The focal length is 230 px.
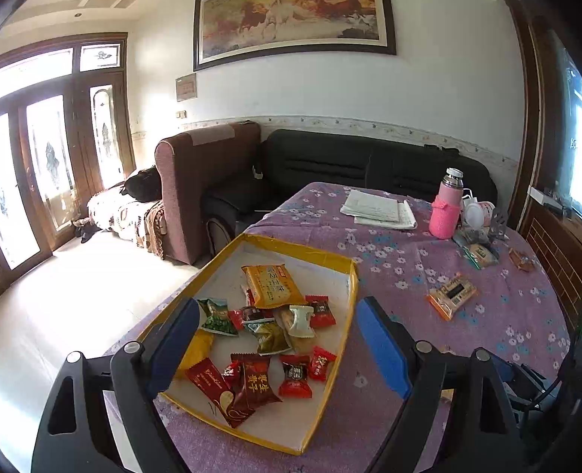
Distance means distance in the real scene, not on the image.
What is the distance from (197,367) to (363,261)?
1.185ft

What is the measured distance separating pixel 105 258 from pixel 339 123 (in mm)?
2328

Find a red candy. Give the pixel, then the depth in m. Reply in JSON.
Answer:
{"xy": [321, 309], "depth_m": 0.322}

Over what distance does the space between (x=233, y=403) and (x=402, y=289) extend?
333 millimetres

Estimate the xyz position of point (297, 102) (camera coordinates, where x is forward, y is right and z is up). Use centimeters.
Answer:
(168.7, 7.0, 111.1)

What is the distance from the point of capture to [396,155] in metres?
1.428

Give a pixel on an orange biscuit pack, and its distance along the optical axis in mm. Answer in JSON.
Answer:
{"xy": [272, 285], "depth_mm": 347}

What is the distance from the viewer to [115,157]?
232.5cm

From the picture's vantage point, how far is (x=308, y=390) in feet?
0.718

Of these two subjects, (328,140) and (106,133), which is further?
(106,133)

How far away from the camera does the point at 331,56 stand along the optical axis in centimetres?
139.4

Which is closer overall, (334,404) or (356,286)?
(334,404)

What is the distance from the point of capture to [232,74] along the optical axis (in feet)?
5.633

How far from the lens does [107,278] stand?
4.486ft

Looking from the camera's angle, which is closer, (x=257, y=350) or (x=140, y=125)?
(x=257, y=350)

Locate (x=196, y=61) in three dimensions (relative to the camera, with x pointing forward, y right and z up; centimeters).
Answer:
(171.9, -94.5, 181.6)

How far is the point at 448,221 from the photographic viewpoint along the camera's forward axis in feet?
1.637

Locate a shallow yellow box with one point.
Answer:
(349, 290)

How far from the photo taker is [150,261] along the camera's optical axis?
62.53 inches

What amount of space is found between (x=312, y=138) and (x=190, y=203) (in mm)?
998
